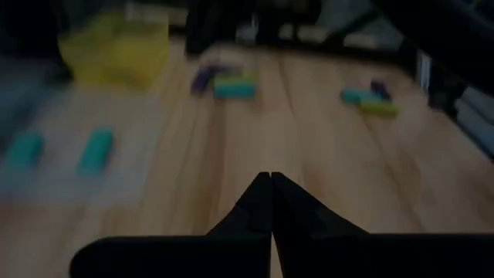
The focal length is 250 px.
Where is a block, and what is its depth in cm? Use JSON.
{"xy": [93, 161], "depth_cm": 29.8}
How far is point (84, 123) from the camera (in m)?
0.359
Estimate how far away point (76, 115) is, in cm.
37.1
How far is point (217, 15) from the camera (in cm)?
22.7
